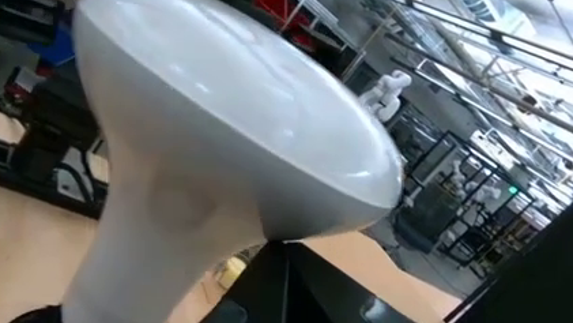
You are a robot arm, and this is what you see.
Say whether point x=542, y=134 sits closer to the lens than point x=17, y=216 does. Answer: Nope
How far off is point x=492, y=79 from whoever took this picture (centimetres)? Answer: Approximately 550 centimetres
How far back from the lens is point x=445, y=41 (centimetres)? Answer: Approximately 549 centimetres
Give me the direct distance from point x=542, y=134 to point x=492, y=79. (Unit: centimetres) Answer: Approximately 85 centimetres
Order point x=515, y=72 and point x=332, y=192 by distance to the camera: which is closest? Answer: Point x=332, y=192
